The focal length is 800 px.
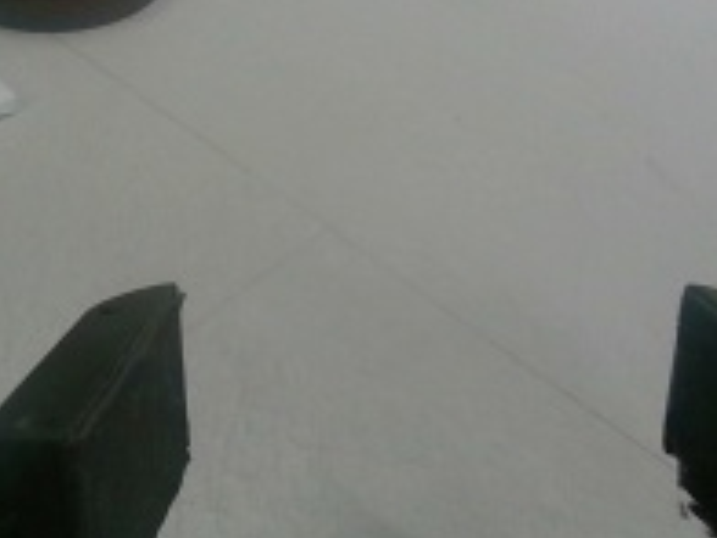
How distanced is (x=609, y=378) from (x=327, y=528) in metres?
0.071

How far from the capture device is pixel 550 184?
21.6 centimetres

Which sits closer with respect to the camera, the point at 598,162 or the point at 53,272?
the point at 53,272

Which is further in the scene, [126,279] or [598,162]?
[598,162]

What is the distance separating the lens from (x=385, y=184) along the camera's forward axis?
21.0cm

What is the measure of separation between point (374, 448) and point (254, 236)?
0.209ft

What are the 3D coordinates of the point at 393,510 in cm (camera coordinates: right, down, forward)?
(0.6, 4.5, 14.8)

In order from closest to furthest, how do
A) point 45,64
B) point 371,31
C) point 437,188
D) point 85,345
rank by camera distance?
1. point 85,345
2. point 437,188
3. point 45,64
4. point 371,31

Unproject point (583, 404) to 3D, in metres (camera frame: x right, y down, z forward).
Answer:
(0.048, 0.029, 0.168)

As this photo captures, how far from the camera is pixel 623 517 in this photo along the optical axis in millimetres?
150

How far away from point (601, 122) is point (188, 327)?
139mm

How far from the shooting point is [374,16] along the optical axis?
10.52 inches

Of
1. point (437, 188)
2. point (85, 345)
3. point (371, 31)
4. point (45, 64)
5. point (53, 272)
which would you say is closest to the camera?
point (85, 345)

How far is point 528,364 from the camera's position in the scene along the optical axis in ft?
0.570

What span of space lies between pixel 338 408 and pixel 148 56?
0.134m

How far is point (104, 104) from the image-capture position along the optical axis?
0.223m

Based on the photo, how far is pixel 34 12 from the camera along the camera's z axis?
23.9 cm

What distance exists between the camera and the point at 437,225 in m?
0.201

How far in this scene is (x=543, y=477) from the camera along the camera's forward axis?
0.155 metres

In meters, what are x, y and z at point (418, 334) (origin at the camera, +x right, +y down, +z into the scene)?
(0.013, 0.015, 0.177)

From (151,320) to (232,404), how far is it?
76 mm

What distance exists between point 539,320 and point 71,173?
122 millimetres
